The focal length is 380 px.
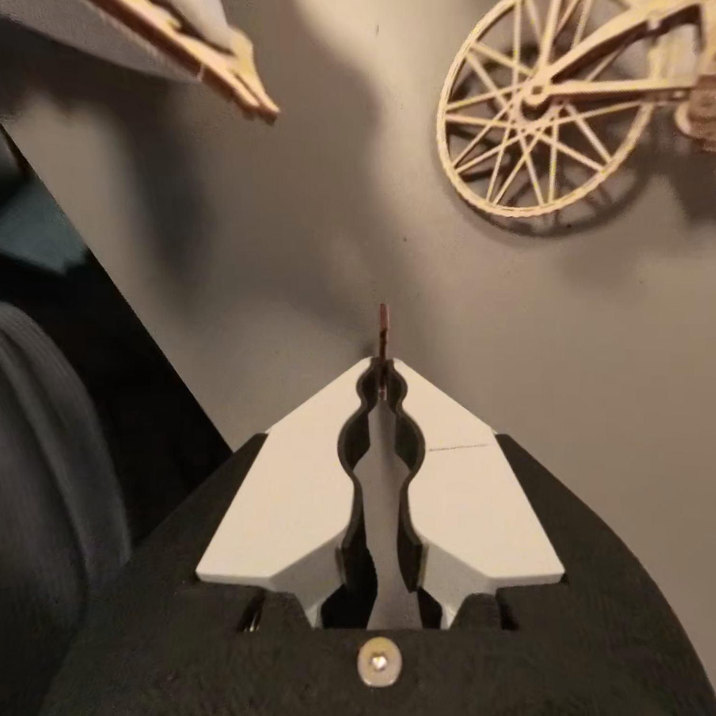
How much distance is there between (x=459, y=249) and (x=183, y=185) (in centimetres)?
12.4

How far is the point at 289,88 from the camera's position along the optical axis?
0.167 metres

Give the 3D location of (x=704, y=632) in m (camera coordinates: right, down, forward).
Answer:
(0.131, 0.103, 0.126)

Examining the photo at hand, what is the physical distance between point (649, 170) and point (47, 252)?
50.1 centimetres

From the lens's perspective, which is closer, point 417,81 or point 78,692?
point 78,692

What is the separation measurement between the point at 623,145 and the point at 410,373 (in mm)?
95

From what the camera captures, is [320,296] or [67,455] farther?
[67,455]

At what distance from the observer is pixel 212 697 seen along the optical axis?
1.74 inches

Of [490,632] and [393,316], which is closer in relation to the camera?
[490,632]

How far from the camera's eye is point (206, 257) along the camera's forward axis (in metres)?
0.181

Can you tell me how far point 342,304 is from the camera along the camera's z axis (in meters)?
0.163

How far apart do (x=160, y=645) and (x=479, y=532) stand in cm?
5.4

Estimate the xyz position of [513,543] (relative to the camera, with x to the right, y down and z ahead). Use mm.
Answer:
(28, 34, 64)

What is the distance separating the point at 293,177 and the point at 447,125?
0.063 m

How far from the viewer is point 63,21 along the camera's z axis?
0.278 ft

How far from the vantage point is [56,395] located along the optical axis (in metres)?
0.258

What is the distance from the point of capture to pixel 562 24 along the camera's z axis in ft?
0.405

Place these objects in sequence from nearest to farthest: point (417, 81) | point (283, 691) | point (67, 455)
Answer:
1. point (283, 691)
2. point (417, 81)
3. point (67, 455)

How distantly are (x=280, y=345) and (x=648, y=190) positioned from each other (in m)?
0.148

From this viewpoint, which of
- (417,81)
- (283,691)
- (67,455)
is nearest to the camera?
(283,691)

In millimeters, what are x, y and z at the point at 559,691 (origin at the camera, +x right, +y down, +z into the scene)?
(25, 41, 42)

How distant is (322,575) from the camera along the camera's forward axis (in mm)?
66

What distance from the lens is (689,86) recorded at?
10.6 centimetres
